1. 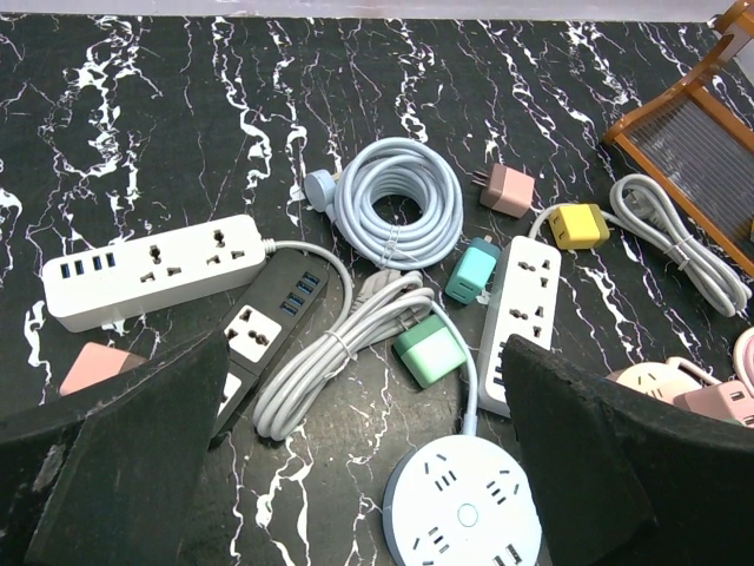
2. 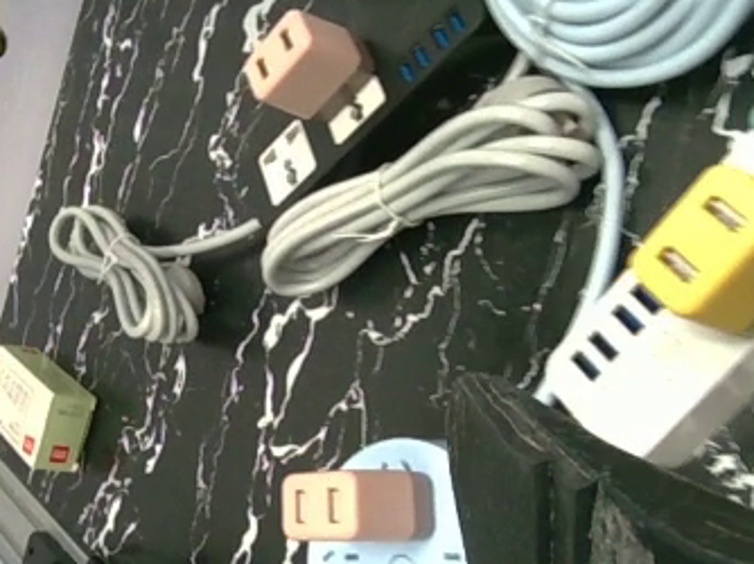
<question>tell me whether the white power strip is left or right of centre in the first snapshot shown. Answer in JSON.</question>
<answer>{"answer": "left"}</answer>
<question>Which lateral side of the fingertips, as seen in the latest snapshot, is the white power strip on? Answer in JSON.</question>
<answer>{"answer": "right"}</answer>
